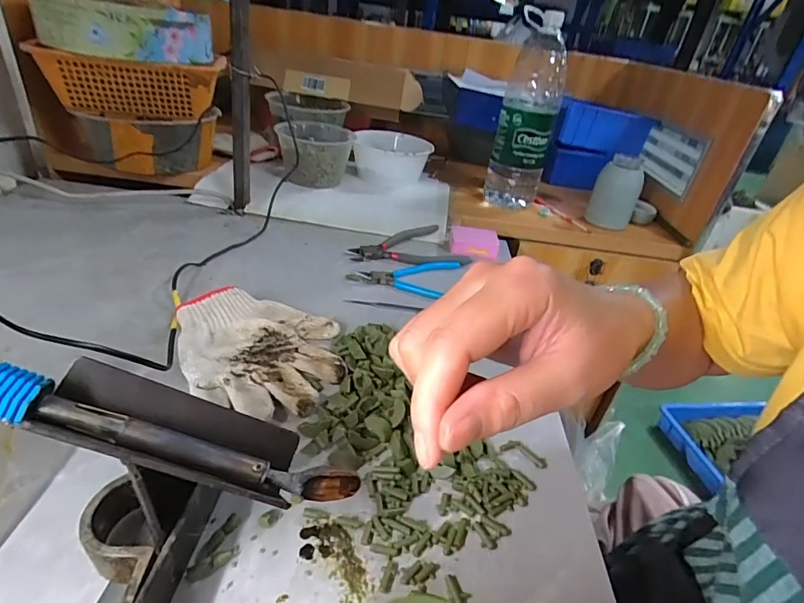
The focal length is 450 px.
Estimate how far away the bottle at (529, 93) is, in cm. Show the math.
Edges: (554, 8), (508, 208)
Physical size across the line of sight ≈ 37.3 cm
Size in the image = sqrt((554 - 508)^2 + (208 - 8)^2) = 205 px
Depth = focal length * physical size / size in the image = 450 * 37.3 / 205 = 81.9 cm
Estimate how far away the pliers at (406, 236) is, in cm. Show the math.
Edges: (350, 256), (471, 257)
Physical size across the line of sight ≈ 18.0 cm
Size in the image = sqrt((471 - 350)^2 + (257 - 256)^2) = 121 px
Depth = focal length * physical size / size in the image = 450 * 18.0 / 121 = 66.9 cm
